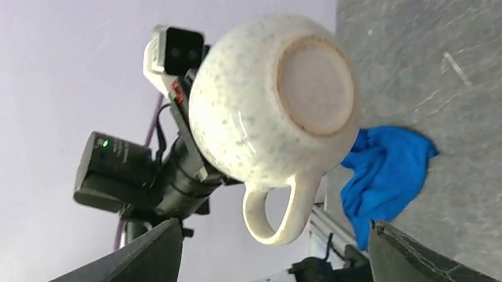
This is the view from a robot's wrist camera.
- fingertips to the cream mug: 6.2 cm.
